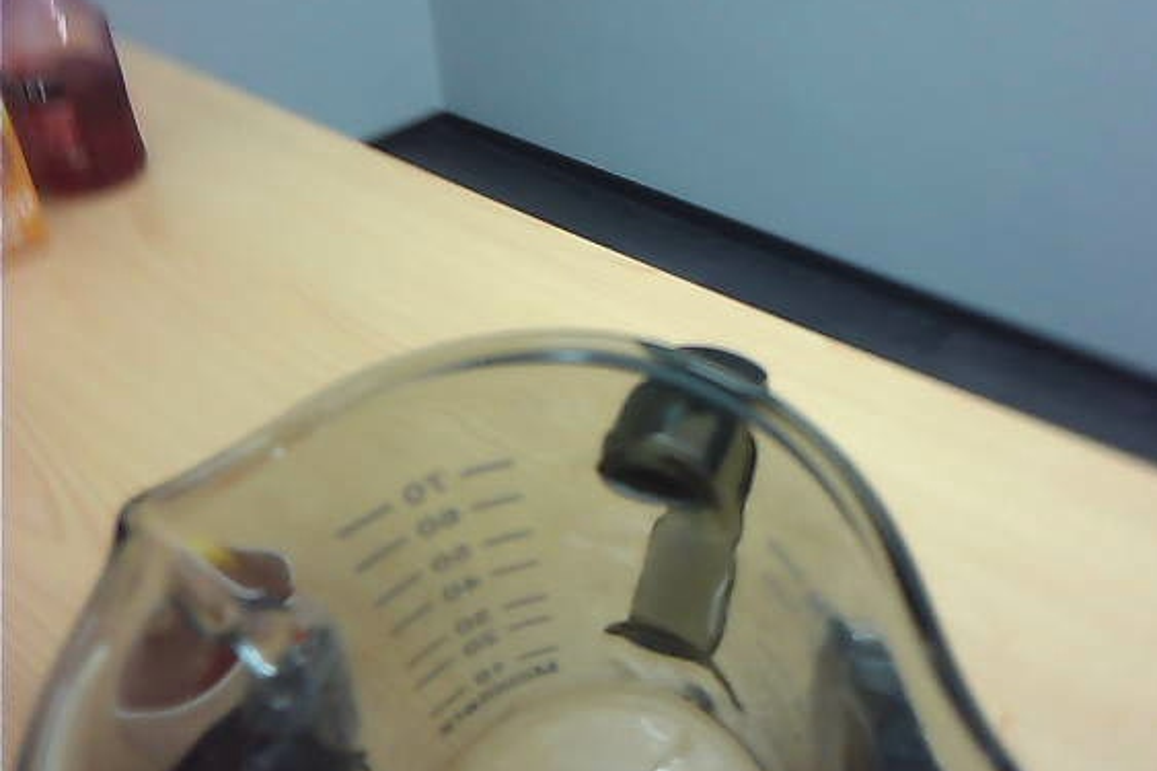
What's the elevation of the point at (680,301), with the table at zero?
0 millimeters.

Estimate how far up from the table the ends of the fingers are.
285 millimeters.

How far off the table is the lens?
370 millimeters.

